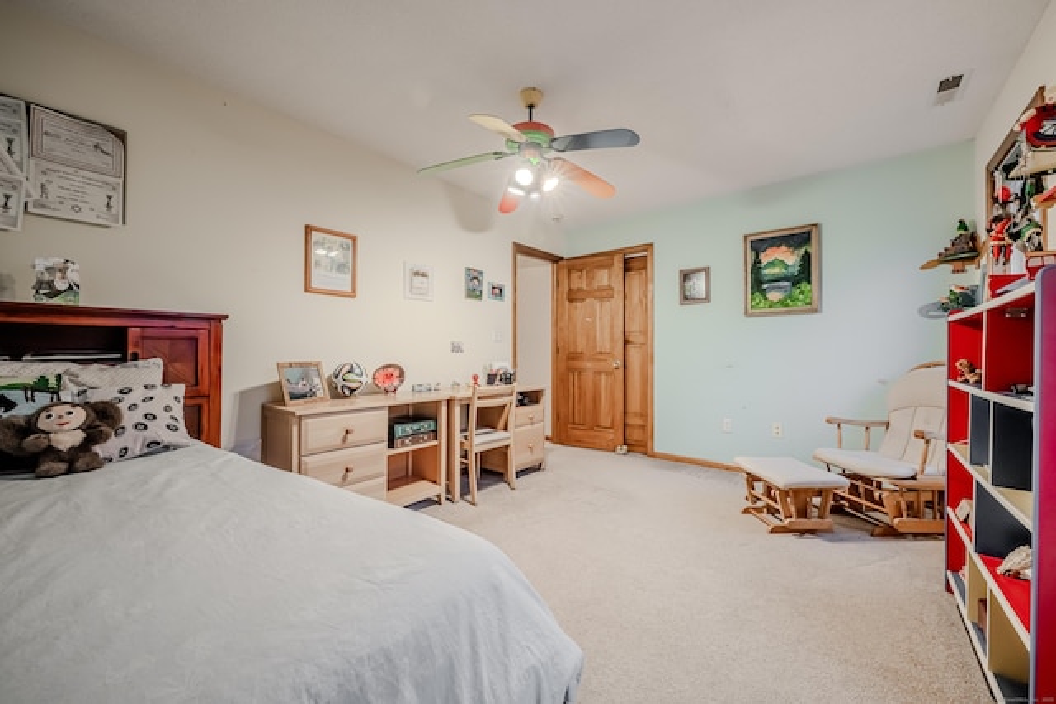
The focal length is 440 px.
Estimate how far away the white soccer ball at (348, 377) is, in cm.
282.8
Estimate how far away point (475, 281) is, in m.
3.924
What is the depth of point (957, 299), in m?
2.730
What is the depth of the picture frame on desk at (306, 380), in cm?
268.3
